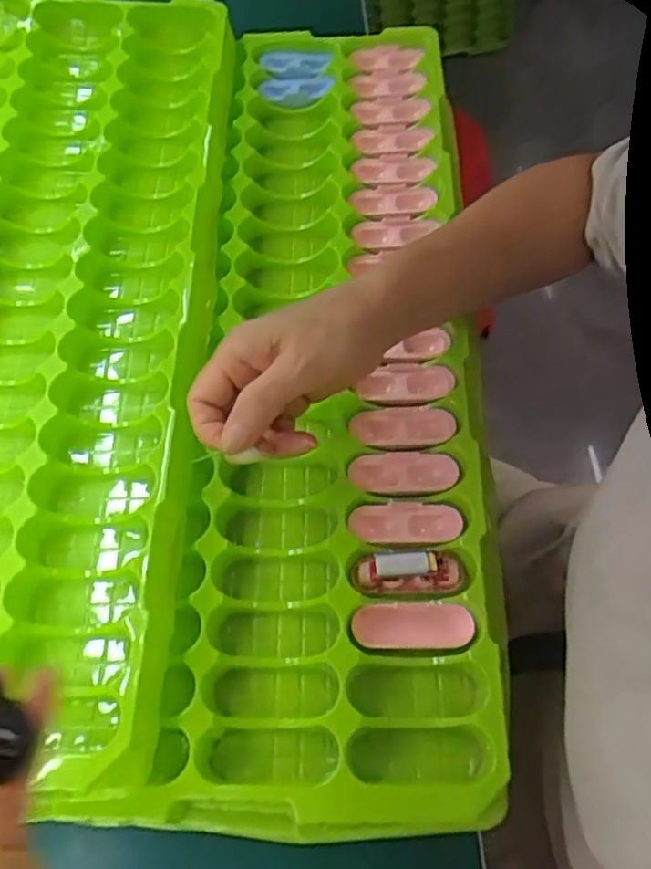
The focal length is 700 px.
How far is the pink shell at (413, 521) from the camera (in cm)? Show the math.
Endpoints: (347, 523), (464, 523)
Real size ≈ 6.9 cm
Size in the image = 464 − 347 = 117 px
Distance = focal length × real size ÷ size in the image = 700 × 6.9 ÷ 117 = 41.3 cm
